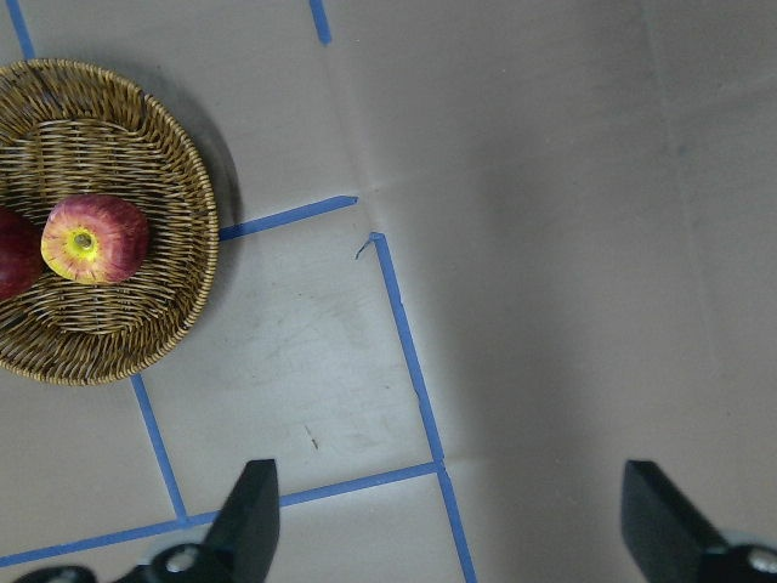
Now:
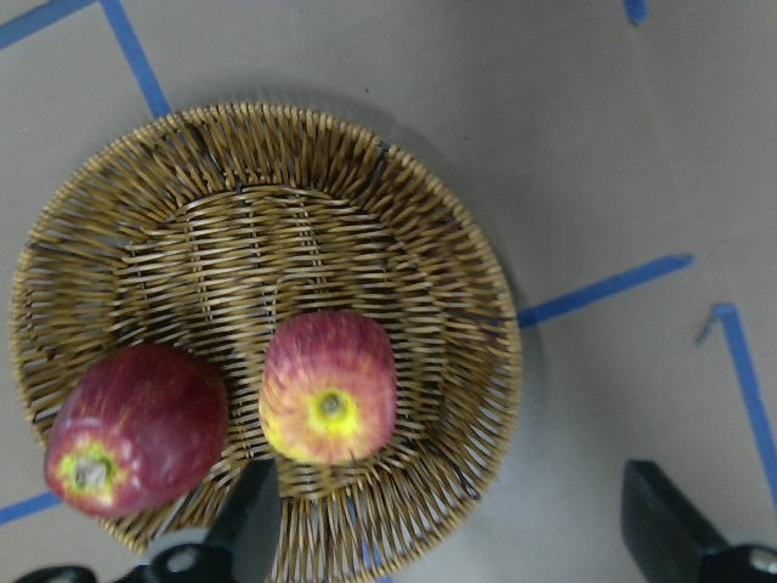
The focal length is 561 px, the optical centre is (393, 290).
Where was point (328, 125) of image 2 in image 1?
[111, 78]
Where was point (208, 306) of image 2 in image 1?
[44, 192]
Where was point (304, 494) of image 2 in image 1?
[93, 332]
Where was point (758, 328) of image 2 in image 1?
[400, 252]
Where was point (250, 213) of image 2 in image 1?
[77, 134]
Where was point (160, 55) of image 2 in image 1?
[39, 33]
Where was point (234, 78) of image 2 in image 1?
[80, 51]
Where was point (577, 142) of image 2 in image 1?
[285, 114]
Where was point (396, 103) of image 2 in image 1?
[175, 77]
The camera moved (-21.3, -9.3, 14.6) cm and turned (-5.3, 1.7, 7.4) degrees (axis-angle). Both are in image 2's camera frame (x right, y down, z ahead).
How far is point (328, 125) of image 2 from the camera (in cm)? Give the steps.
Match in image 1: (111, 78)
Lens distortion: small
Without the rotation = (111, 78) rotated by (5.3, -1.7, -7.4) degrees = (49, 54)
Disparity in x = 49 − 328 = -279 px
Pixels from centre = 49 − 393 = -344 px
Depth = (focal length × move right − pixels from centre × move ahead) / disparity = (561 × (-21.3) − (-344) × 14.6) / (-279) = (-11949.3 − (-5022.4)) / (-279) = -6926.9 / (-279) = 24.8 cm
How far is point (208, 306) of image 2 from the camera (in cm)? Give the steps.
Match in image 1: (44, 192)
Lens distortion: small
Without the rotation = (44, 192) rotated by (5.3, -1.7, -7.4) degrees = (1, 184)
Disparity in x = 1 − 208 = -207 px
Pixels from centre = 1 − 393 = -392 px
Depth = (focal length × move right − pixels from centre × move ahead) / disparity = (561 × (-21.3) − (-392) × 14.6) / (-207) = (-11949.3 − (-5723.2)) / (-207) = -6226.1 / (-207) = 30.1 cm
